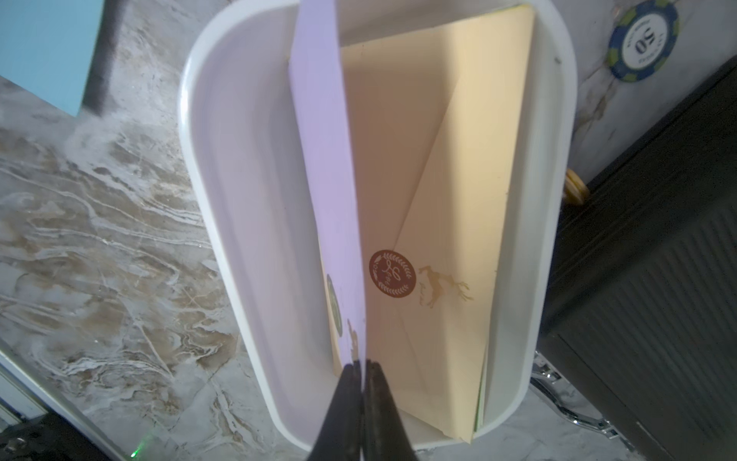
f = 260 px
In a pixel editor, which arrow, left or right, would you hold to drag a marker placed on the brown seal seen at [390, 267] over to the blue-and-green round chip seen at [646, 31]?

right

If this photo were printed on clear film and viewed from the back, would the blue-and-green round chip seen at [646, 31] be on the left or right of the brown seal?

left

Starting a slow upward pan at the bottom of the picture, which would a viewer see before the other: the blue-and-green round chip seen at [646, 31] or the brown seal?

the brown seal

